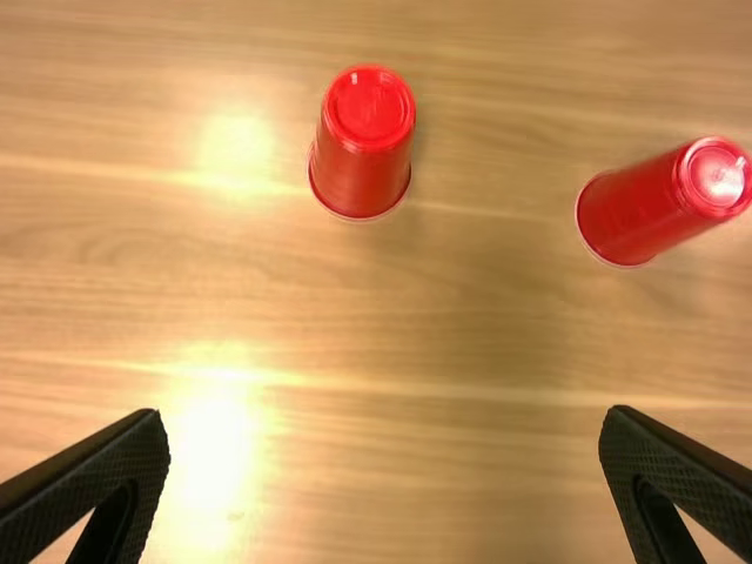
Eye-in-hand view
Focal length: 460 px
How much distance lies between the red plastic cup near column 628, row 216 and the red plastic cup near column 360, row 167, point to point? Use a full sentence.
A string stretched from the red plastic cup near column 628, row 216 to the red plastic cup near column 360, row 167 would measure 227 millimeters.
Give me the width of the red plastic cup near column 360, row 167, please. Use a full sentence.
For the red plastic cup near column 360, row 167, the width is 68 millimeters.
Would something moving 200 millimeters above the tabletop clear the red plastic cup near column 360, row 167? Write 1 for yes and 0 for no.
1
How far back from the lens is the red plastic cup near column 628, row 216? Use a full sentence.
The camera's distance to the red plastic cup near column 628, row 216 comes out to 378 millimeters.
